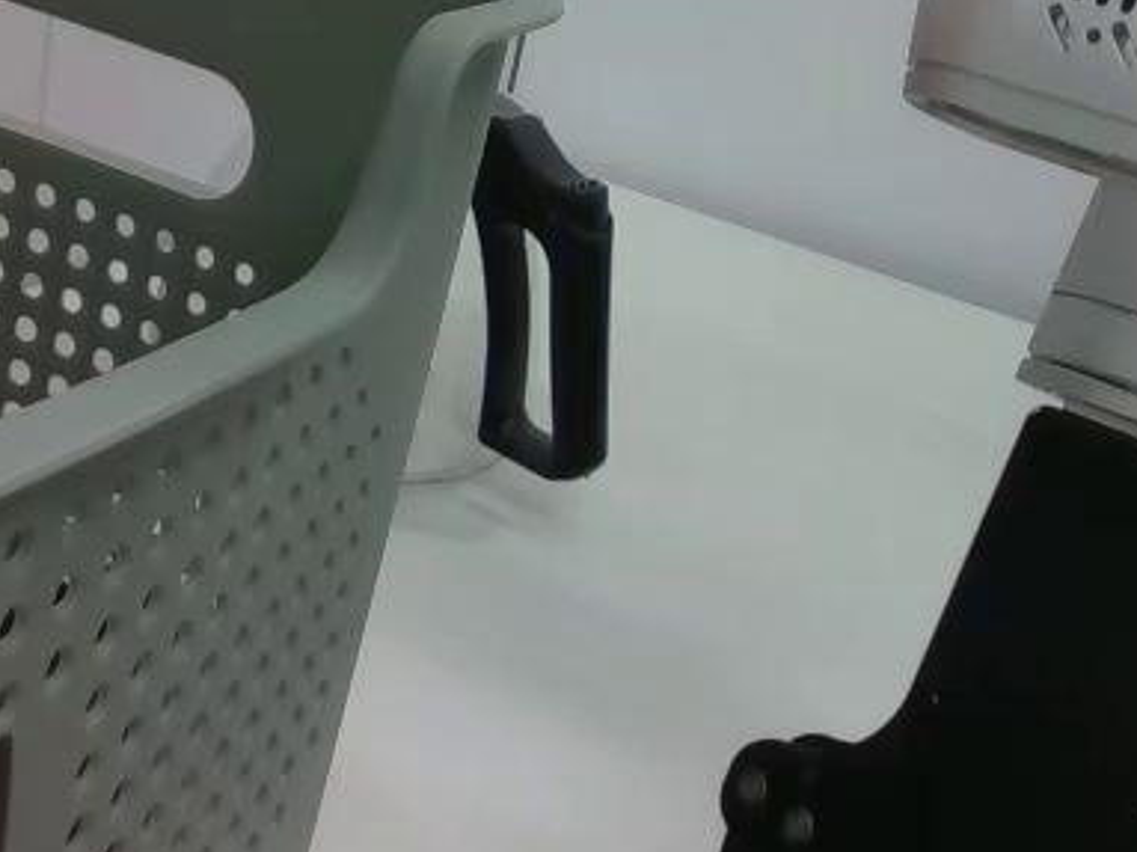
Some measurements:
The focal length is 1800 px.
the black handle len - 0.108 meters
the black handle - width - 0.039 meters
